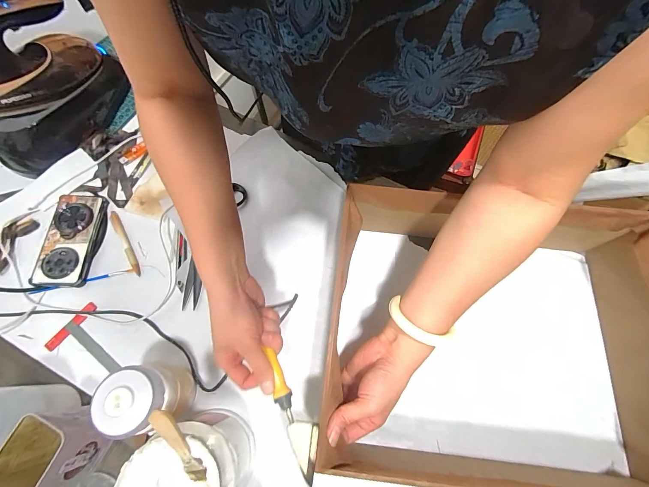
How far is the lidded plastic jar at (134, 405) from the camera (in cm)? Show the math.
Edge pixels: (96, 429), (185, 370)
Real size across the line of sight ≈ 14.0 cm
Size in pixels = √((185 − 96)² + (429 − 370)²) = 107 px
Focal length ≈ 310 px
Distance from the camera = focal length × real size ÷ size in pixels = 310 × 14.0 ÷ 107 = 40.6 cm
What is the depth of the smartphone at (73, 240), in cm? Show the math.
Edge pixels: (90, 195), (56, 286)
Real size across the line of sight ≈ 17.6 cm
Size in pixels = √((90 − 56)² + (286 − 195)²) = 97 px
Distance from the camera = focal length × real size ÷ size in pixels = 310 × 17.6 ÷ 97 = 56.2 cm
